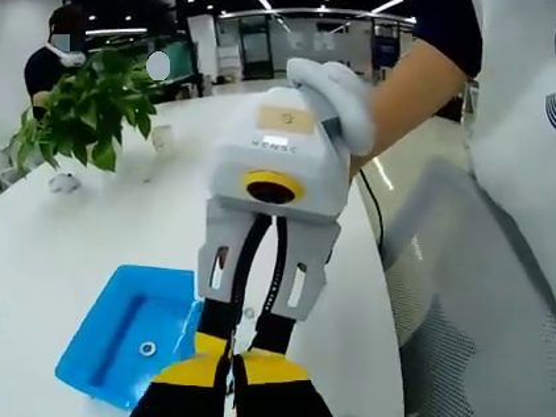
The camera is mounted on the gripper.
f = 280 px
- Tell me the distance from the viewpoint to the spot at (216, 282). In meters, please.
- That's 0.163m.
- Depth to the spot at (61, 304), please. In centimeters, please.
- 29.2cm from the camera.
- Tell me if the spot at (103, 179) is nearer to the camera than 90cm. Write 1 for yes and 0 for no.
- 1
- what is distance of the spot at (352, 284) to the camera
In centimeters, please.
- Estimated at 34.6cm.
